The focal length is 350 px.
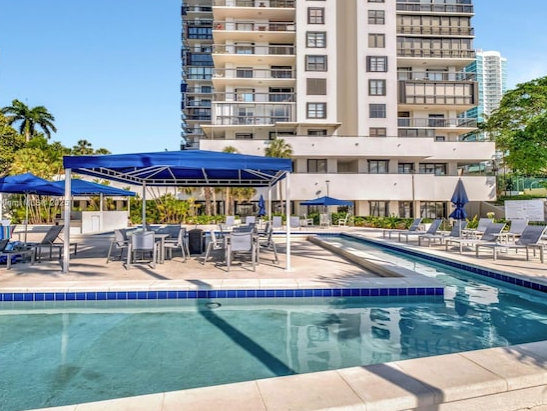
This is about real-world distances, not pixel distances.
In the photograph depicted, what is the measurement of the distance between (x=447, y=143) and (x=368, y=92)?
886 cm

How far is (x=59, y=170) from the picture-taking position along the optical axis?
28039 mm

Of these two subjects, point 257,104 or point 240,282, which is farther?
point 257,104

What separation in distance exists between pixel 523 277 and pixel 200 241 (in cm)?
785

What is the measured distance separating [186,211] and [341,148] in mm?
14747

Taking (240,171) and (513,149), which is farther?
(513,149)

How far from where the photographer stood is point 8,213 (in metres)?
26.1

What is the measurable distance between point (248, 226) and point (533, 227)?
7.98 m

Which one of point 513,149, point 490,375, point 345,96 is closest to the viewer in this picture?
point 490,375

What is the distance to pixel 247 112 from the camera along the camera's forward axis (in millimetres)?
33407

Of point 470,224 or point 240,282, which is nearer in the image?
point 240,282

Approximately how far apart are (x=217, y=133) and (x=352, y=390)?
110 feet

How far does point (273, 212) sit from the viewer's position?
105 feet

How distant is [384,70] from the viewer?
3407 centimetres

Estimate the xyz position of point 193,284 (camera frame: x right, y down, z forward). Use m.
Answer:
(-1.39, 1.36, 6.00)

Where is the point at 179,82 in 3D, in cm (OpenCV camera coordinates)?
(-1426, -1851, 5214)

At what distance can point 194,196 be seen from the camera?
3166 cm

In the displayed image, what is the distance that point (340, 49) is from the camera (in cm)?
3566

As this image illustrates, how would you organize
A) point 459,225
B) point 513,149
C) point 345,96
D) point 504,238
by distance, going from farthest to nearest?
1. point 345,96
2. point 513,149
3. point 504,238
4. point 459,225

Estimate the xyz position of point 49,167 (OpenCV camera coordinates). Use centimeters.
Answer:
(-1660, -281, 2528)

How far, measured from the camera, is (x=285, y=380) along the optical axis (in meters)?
2.75

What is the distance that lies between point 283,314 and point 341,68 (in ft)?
115

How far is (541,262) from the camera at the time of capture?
29.6 feet
